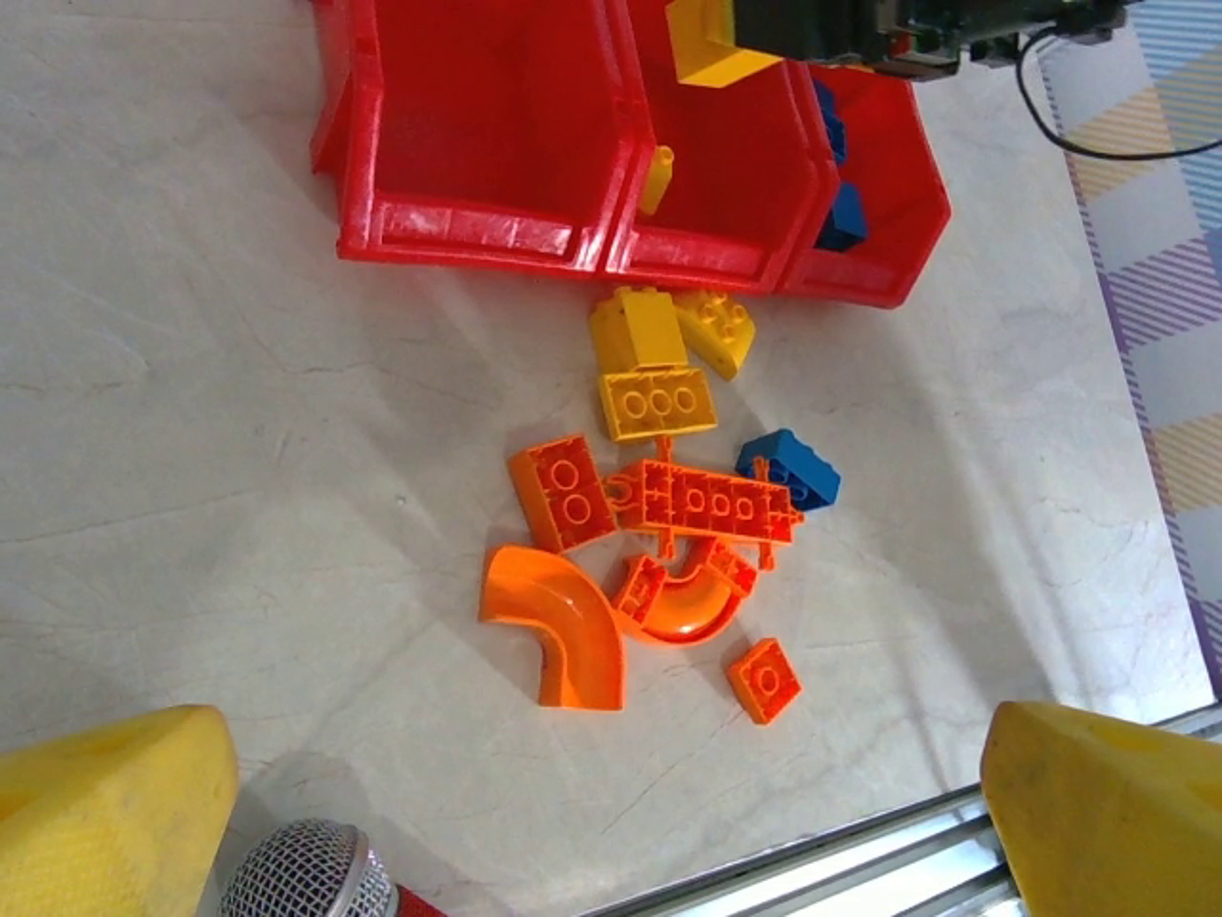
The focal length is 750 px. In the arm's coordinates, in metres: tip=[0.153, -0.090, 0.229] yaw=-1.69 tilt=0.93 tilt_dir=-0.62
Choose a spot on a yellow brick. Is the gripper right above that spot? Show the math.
Yellow brick: pixel (634, 325)
Spot straight below the gripper: (274, 726)
Gap right in the image ≈ 0.136 m
Gap up in the image ≈ 0.182 m
Image right, in the arm's axes = (cos(yaw), sin(yaw)) = (cos(-1.69), sin(-1.69)) = (-0.119, -0.993)
Image up, in the arm's axes = (-sin(yaw), cos(yaw)) = (0.993, -0.119)
Move = gap right × image right + gap up × image up = 0.136 × (-0.119, -0.993) + 0.182 × (0.993, -0.119) = (0.165, -0.157) m
Target = tip + move = (0.153, -0.090) + (0.165, -0.157) = (0.318, -0.247) m
Length of the move = √(0.165² + (-0.157)²) = 0.228 m
Lined up (within 0.02 m)? 0.228 ≥ 0.02, so no
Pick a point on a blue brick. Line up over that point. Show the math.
Blue brick: pixel (812, 482)
Spot straight below the gripper: (274, 726)
Gap right in the image ≈ 0.251 m
Gap up in the image ≈ 0.120 m
Image right, in the arm's axes = (cos(yaw), sin(yaw)) = (cos(-1.69), sin(-1.69)) = (-0.119, -0.993)
Image up, in the arm's axes = (-sin(yaw), cos(yaw)) = (0.993, -0.119)
Move = gap right × image right + gap up × image up = 0.251 × (-0.119, -0.993) + 0.120 × (0.993, -0.119) = (0.089, -0.264) m
Target = tip + move = (0.153, -0.090) + (0.089, -0.264) = (0.242, -0.354) m
Length of the move = √(0.089² + (-0.264)²) = 0.279 m
Already lined up (within 0.02 m)? 0.279 ≥ 0.02, so no
